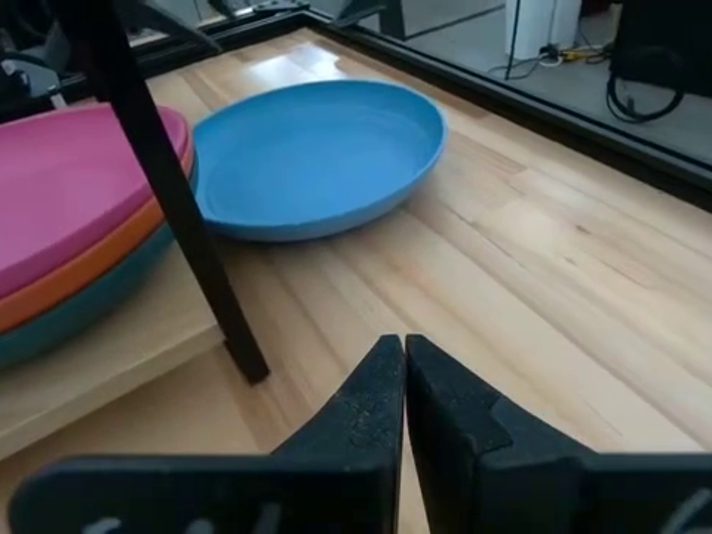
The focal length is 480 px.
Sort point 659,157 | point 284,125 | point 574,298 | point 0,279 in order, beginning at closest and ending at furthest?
point 0,279
point 574,298
point 659,157
point 284,125

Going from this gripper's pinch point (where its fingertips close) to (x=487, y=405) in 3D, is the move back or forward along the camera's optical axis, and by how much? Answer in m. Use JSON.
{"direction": "back", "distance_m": 0.038}

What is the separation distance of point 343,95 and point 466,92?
10.3cm

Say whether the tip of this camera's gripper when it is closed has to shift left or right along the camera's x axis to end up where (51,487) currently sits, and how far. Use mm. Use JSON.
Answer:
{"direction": "left", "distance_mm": 34}

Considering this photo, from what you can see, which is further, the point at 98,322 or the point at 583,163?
the point at 583,163

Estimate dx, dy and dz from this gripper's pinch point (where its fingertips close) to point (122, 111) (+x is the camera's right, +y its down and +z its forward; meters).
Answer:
(-0.081, -0.065, 0.035)

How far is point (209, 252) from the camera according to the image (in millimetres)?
185

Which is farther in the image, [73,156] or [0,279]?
[73,156]

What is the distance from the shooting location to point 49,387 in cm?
19.4

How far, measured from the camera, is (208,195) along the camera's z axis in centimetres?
34.2

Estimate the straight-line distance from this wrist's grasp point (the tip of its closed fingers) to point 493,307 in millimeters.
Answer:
140

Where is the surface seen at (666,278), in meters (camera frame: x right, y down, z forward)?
(0.155, 0.006, 0.237)

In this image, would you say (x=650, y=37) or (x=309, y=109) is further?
(x=650, y=37)

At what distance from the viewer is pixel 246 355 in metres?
0.216

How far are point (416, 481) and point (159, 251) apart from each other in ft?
0.465

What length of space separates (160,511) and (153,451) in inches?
7.82

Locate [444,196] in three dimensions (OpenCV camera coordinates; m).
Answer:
(0.057, -0.045, 0.309)

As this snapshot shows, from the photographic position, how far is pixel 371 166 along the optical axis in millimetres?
344

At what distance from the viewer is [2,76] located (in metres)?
0.501

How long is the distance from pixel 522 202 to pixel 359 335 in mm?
138

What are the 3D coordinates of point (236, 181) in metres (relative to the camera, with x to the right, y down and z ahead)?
(-0.087, -0.062, 0.354)

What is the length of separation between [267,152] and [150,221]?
20.0cm

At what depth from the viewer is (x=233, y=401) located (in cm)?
21.7

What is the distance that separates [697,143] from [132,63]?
6.270 ft

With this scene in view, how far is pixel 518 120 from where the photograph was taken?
1.181 feet

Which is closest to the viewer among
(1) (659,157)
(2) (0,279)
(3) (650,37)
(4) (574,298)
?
(2) (0,279)

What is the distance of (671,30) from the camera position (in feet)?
5.560
